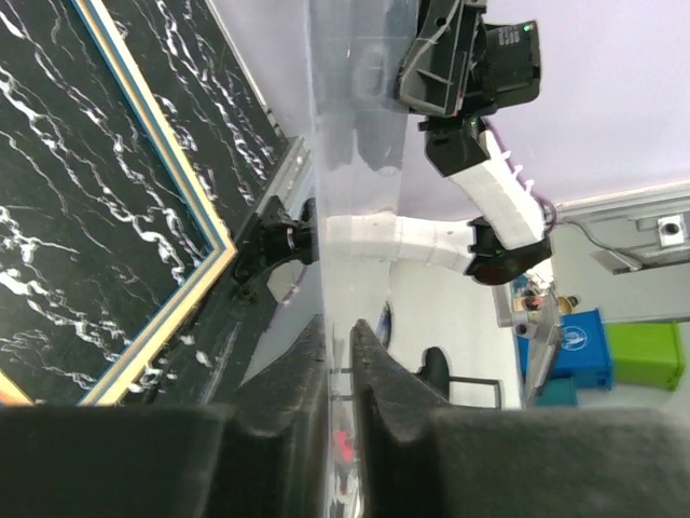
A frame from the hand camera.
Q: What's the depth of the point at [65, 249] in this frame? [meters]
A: 0.442 m
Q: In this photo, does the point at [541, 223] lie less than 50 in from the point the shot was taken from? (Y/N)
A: Y
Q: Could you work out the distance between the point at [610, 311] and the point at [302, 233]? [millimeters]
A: 2669 mm
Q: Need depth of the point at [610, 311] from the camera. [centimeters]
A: 277.3 cm
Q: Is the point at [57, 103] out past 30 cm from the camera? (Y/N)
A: Y
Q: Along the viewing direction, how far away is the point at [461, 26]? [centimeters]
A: 36.5 cm
